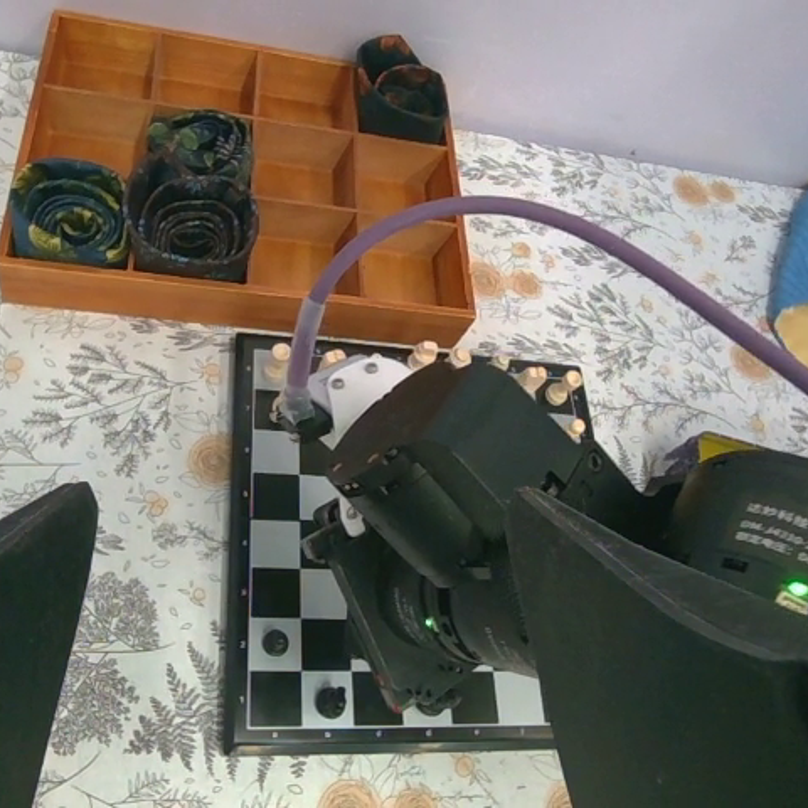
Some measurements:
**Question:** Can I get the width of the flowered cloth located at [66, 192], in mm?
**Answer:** Around 74 mm across.

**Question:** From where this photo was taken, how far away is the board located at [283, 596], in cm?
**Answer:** The board located at [283, 596] sits about 45.8 cm away.

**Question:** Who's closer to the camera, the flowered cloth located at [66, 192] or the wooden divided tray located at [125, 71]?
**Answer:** The nearer one is the flowered cloth.

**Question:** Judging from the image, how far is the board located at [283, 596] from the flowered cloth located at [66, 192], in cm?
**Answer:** That's roughly 32.3 cm.

